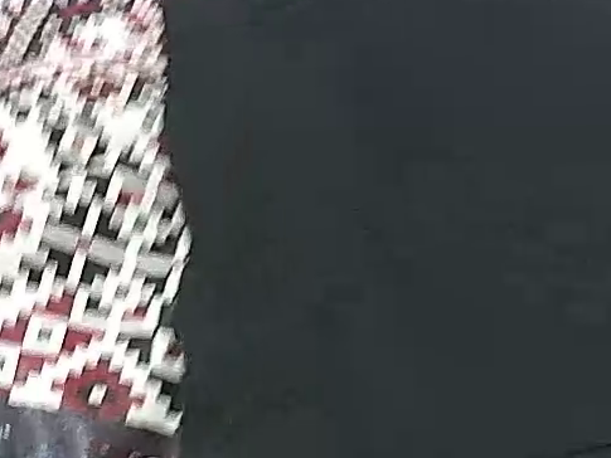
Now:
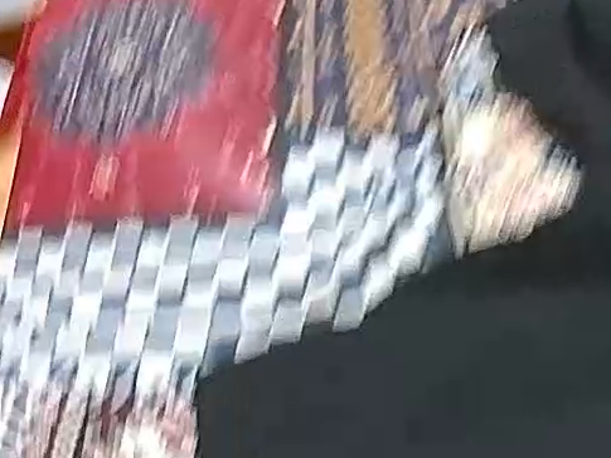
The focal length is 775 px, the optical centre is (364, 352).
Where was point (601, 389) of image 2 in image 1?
out of view
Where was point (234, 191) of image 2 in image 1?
out of view
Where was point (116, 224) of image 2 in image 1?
out of view
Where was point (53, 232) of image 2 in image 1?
out of view
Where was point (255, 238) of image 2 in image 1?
out of view
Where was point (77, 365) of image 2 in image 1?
out of view
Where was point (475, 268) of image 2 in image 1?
out of view
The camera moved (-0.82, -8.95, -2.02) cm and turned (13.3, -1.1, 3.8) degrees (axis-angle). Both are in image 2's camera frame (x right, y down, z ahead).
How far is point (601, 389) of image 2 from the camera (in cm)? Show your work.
In image 1: out of view, so can't triangulate
Estimated depth ~ 26.9 cm
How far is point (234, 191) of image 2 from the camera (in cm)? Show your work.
In image 1: out of view, so can't triangulate
Estimated depth ~ 38.0 cm
